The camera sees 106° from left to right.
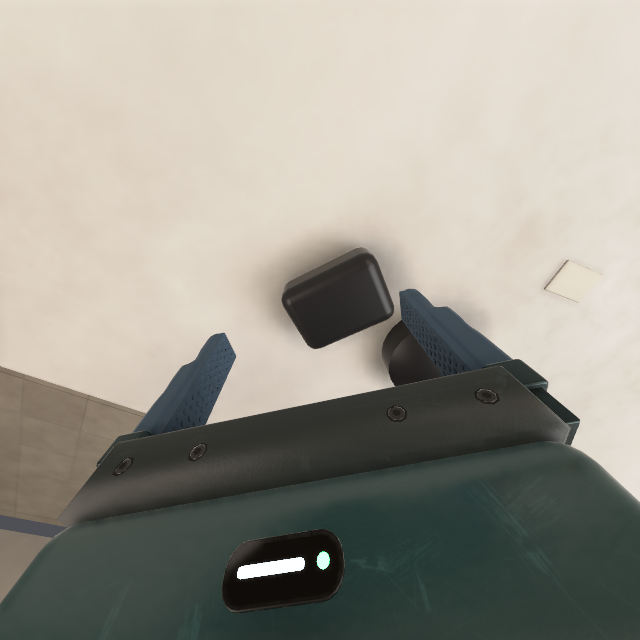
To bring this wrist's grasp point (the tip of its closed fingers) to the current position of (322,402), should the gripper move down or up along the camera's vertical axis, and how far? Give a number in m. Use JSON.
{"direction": "down", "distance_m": 0.019}

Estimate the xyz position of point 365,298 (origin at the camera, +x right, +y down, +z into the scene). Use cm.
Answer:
(4.7, -2.2, 24.5)

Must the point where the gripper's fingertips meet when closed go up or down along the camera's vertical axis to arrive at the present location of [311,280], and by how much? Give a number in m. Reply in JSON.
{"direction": "up", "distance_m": 0.044}

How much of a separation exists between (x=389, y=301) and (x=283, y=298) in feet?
0.366

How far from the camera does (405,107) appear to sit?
216 mm

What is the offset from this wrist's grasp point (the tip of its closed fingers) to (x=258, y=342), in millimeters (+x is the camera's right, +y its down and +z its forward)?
(-80, 27, 173)

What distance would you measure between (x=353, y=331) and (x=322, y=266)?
79 mm

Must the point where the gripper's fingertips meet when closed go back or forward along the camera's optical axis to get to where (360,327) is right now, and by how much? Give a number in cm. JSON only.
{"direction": "forward", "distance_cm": 10.9}

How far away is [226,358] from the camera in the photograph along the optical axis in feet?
0.477

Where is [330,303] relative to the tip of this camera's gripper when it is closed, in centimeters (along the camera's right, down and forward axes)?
(1.5, -2.1, 9.4)

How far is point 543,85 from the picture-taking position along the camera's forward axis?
212 millimetres

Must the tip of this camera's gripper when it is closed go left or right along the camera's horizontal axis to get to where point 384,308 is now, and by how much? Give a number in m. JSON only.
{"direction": "right", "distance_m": 0.072}

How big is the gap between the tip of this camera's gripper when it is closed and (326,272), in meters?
0.102

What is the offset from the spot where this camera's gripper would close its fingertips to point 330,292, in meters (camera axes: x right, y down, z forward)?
(0.015, -0.031, 0.088)

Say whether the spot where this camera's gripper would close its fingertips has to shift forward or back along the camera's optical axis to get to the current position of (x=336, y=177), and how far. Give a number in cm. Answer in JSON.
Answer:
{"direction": "forward", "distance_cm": 8.7}

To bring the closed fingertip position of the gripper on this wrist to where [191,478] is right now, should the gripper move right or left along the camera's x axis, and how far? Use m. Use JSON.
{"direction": "left", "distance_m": 0.025}

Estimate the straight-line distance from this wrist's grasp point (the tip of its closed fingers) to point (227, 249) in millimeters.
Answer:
173

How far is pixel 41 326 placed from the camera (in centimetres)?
30.3

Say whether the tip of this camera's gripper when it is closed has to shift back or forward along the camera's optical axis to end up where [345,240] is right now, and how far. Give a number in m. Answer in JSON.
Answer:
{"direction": "forward", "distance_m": 0.115}

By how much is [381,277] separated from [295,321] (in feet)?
0.330
